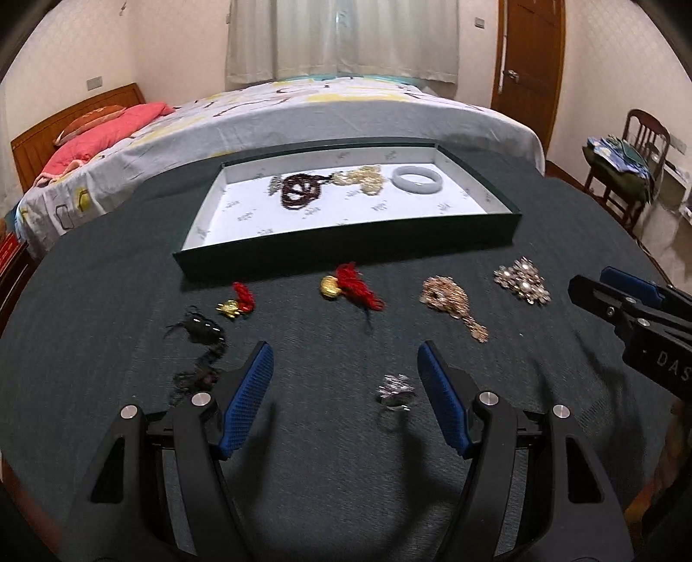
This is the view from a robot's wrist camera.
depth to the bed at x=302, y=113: 496 millimetres
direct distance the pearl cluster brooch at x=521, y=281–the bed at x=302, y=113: 534 millimetres
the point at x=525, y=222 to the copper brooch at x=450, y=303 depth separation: 90 millimetres
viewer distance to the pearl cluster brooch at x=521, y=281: 191 millimetres
